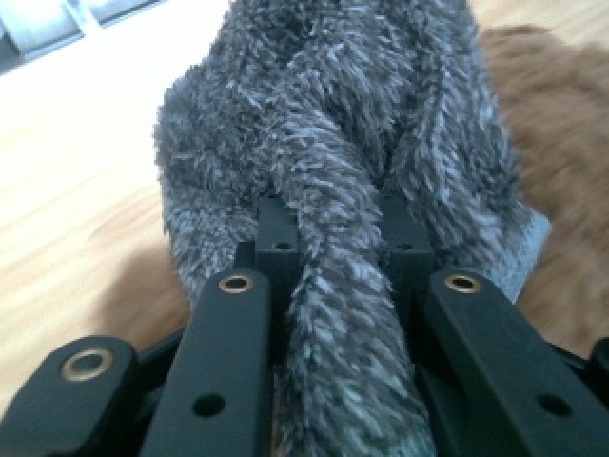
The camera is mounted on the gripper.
- Find the distance between the fluffy grey plush cloth at [324, 172] and the camera. Use inches.
- That's 3.7 in.
- How far off is the fluffy grey plush cloth at [324, 172] from the spot at pixel [166, 44] (inches)?
- Roughly 12.9 in.
- Tell me how far into the scene the spot at pixel [273, 198] sits, measured from the camera. Use inches.
- About 4.0 in from the camera.
- How far is it from the spot at pixel [480, 244] over to the spot at pixel [273, 198] (inches)?
- I get 2.1 in.
- What's the z-distance of the spot at pixel [408, 242] from the camera (inches)?
- The depth is 3.4 in.
- Camera-to-spot at pixel [423, 391] range (inches)?
- Close to 2.9 in.
- What's the straight distance from the spot at pixel [16, 130] over to the spot at pixel [423, 391] (inches)?
- Straight line: 14.0 in.
- What's the camera depth reading for the spot at pixel [480, 244] (inches)?
- The depth is 4.1 in.
